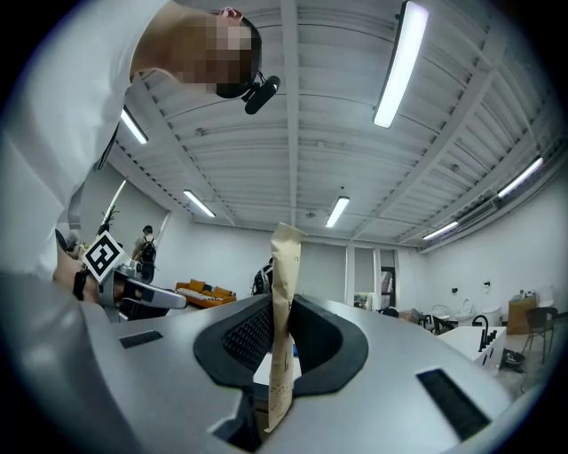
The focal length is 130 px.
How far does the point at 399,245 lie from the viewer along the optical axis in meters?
3.757

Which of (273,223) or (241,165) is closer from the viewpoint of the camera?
(241,165)

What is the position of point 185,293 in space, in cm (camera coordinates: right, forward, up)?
(-263.9, 283.6, -175.6)

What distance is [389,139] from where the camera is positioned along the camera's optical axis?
125.3cm

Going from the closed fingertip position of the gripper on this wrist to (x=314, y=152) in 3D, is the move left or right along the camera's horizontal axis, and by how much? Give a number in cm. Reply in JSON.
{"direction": "right", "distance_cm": 41.5}

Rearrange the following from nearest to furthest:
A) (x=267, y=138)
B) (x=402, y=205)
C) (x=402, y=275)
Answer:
(x=267, y=138) → (x=402, y=205) → (x=402, y=275)

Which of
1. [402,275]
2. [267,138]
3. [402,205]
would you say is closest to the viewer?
[267,138]

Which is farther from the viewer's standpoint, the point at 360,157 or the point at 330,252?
the point at 330,252

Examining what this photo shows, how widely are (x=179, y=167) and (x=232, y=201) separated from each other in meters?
1.448

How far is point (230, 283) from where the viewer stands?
11.898 feet

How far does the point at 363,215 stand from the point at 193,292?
15.648 ft

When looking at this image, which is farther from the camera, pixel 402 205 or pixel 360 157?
pixel 402 205

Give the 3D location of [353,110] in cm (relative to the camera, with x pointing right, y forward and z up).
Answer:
(74.0, 108.1, 125.9)

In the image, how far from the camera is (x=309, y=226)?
12.881 ft

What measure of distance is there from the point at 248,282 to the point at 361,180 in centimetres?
371.7

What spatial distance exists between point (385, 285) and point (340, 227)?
8.253 ft

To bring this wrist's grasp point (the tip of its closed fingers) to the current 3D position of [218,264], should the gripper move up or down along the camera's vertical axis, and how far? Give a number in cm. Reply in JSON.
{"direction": "down", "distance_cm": 112.7}

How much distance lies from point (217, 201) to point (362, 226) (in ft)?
12.356

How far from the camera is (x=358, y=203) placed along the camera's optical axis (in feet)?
8.401

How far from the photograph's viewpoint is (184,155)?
1.816 m

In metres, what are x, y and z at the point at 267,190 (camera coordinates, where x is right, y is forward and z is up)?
(-0.355, 2.642, 0.739)

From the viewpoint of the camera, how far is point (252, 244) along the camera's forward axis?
4.052 meters

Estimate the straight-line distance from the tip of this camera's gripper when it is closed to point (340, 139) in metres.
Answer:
1.909

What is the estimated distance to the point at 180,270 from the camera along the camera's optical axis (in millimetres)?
3711

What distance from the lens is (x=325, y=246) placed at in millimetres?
4122

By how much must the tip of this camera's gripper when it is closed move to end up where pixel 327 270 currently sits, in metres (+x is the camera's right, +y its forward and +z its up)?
(1.302, 3.737, -1.290)

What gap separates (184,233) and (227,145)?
12.446 ft
